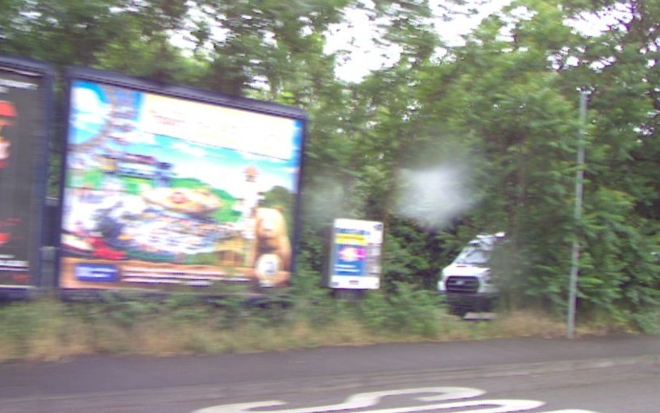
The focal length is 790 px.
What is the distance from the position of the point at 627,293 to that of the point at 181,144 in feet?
34.0

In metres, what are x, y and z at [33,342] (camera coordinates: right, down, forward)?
(-3.49, 1.53, 8.88)

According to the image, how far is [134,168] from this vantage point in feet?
33.3

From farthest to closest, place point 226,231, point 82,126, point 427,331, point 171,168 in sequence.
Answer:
1. point 427,331
2. point 226,231
3. point 171,168
4. point 82,126

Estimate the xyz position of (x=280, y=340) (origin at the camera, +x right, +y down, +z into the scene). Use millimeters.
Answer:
(-703, 1778, 10971)

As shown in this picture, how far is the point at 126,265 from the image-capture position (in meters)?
10.1

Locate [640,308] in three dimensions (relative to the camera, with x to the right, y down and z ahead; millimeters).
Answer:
(5925, 1947, 16809)

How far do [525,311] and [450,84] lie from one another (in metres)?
4.29

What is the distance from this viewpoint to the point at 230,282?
10952 mm

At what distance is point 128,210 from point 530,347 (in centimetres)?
645

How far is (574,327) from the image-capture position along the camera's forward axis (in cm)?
1509

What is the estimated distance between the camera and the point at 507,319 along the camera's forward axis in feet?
47.9

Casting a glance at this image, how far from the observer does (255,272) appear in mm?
11497

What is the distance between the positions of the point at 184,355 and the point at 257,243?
2.51 meters

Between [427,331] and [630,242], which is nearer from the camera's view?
[427,331]

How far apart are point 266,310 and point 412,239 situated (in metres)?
14.3

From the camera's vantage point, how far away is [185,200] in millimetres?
10672

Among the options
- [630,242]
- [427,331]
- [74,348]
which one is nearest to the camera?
[74,348]

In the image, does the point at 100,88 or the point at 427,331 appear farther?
the point at 427,331

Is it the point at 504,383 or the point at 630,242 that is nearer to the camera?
the point at 504,383

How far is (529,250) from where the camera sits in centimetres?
1513

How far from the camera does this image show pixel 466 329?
1346 centimetres

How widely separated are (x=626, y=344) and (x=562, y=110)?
3855 mm
